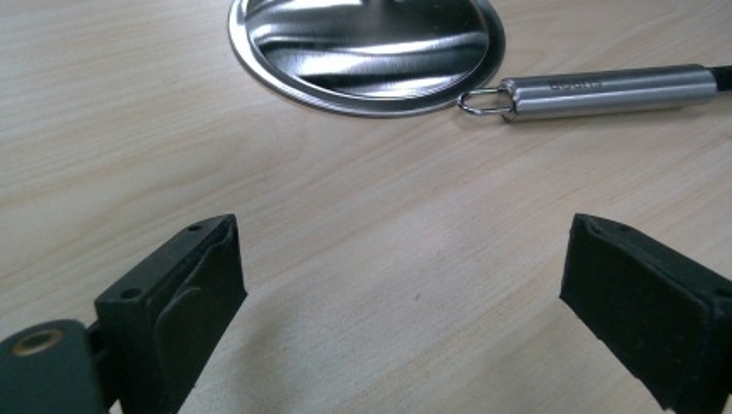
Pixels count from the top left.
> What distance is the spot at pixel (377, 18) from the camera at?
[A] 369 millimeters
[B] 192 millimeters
B
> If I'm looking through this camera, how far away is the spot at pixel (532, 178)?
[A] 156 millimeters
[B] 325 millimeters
A
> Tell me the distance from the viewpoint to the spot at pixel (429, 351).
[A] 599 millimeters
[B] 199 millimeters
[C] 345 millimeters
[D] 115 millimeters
D
